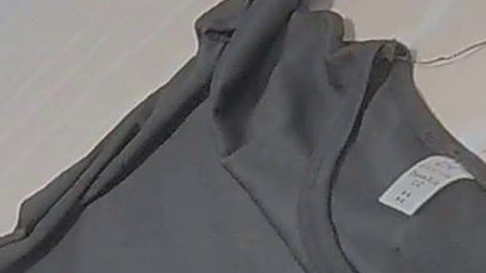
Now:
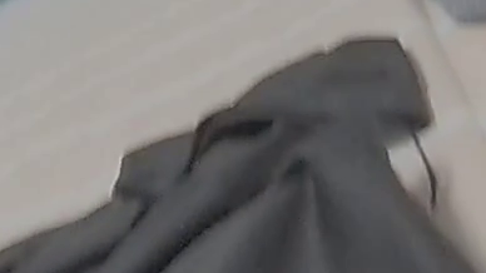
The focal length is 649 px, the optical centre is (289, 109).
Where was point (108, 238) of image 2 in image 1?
[203, 74]
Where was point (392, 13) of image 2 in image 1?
out of view
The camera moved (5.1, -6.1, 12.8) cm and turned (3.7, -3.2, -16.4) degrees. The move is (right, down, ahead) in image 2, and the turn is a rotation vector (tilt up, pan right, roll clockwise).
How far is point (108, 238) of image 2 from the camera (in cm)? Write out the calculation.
In image 1: (203, 74)
Lens distortion: too large to triangulate
Estimated depth ≈ 26.8 cm
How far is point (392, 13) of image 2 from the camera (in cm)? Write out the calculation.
In image 1: out of view, so can't triangulate
Estimated depth ≈ 31.9 cm
